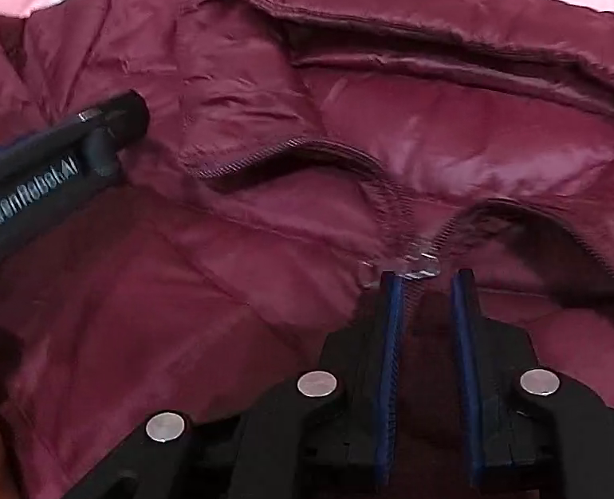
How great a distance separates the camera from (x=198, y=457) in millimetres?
77

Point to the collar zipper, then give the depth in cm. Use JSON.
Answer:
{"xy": [416, 261], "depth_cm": 13.7}

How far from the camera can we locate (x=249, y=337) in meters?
0.137

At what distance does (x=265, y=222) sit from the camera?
0.512 feet

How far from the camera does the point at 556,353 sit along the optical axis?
0.112m

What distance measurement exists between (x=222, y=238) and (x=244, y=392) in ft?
0.166

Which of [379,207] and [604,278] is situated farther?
[379,207]

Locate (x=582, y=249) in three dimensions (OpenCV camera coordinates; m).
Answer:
(0.071, 0.002, 0.115)

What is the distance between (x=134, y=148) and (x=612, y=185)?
0.552ft

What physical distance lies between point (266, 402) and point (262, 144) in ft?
0.296

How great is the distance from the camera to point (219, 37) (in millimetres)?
184

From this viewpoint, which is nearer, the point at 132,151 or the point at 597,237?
the point at 597,237

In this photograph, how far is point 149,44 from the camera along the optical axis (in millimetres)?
206

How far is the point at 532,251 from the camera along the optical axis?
124mm

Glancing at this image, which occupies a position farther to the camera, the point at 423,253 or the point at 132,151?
the point at 132,151

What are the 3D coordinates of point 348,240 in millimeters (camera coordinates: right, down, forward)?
(12, -3, 145)

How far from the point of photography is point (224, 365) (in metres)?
0.135

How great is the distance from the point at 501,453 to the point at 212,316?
3.79 inches
